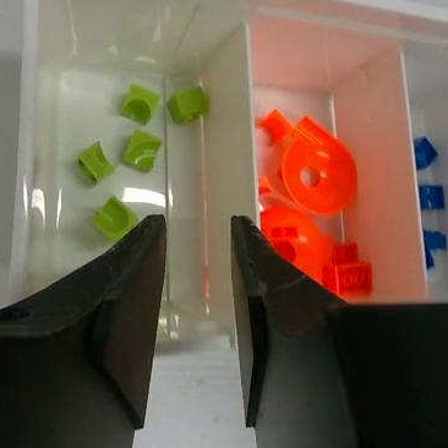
If the green lego near (189, 104) got shoved toward the blue lego near (425, 153), would it move to the right from the camera's view? Answer: yes
Would the blue lego near (425, 153) have to shift left in the image to move horizontally toward the green lego near (189, 104)? Answer: yes
